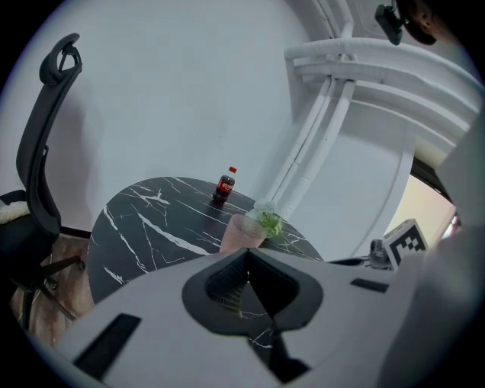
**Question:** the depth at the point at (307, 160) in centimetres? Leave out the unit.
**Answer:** 73.1

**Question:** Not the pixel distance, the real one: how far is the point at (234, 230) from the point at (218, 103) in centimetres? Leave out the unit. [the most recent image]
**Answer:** 78.6

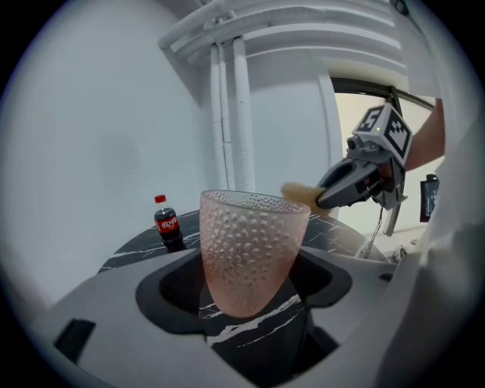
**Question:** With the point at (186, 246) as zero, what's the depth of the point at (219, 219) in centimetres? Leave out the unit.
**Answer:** -23.6

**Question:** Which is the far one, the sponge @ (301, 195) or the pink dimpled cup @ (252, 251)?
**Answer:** sponge

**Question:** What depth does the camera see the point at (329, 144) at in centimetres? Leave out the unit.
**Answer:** 64.9

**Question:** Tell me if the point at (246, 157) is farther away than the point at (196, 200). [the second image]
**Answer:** No.

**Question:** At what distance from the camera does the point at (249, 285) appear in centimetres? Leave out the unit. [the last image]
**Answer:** 7.4

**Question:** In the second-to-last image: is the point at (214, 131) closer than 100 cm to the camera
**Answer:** Yes.

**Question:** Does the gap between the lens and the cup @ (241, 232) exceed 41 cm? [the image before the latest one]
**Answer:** No.

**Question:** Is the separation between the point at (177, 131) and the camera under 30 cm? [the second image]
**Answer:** No.

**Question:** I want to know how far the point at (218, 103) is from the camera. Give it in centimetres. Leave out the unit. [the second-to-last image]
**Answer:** 61.7

